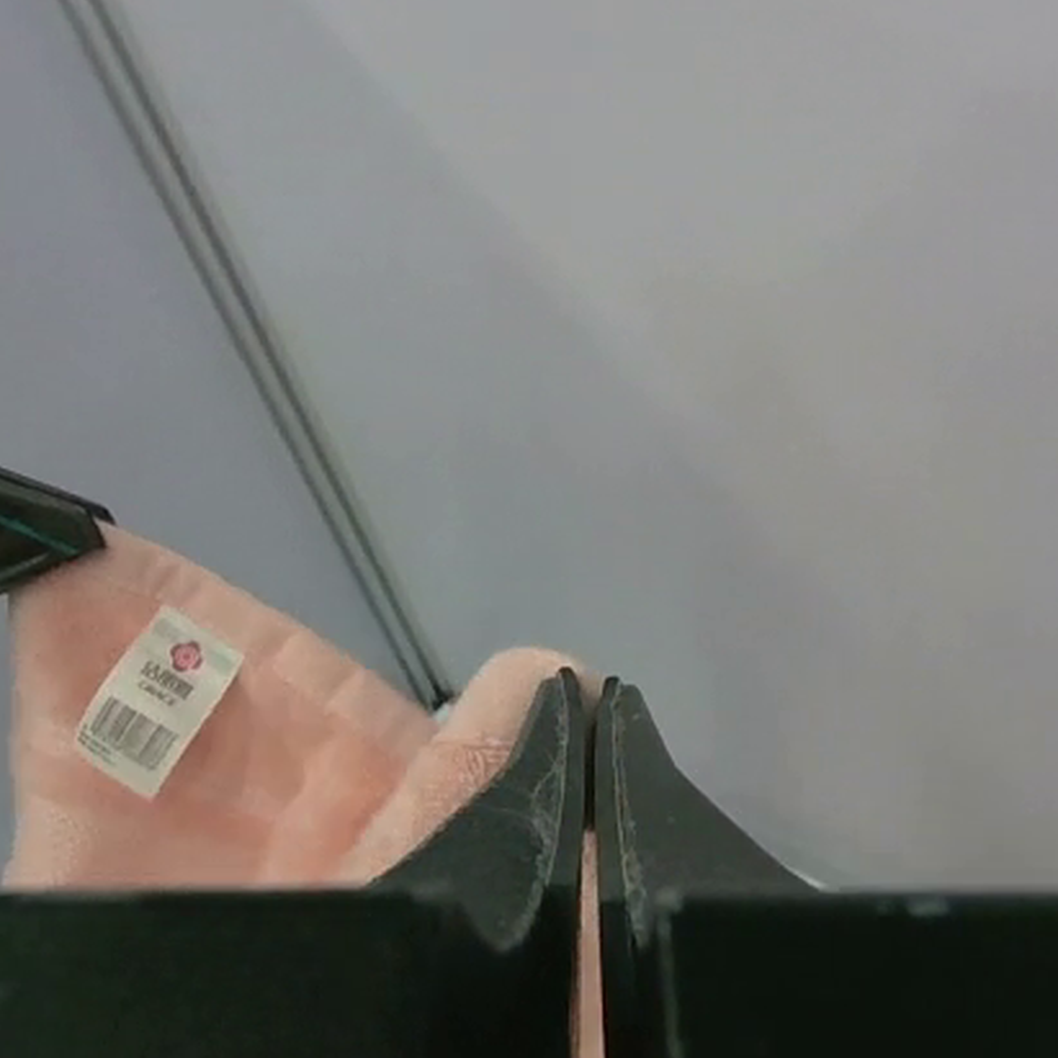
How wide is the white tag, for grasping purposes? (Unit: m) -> 0.029m
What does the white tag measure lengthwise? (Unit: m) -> 0.047m
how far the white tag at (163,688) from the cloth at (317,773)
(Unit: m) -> 0.049m
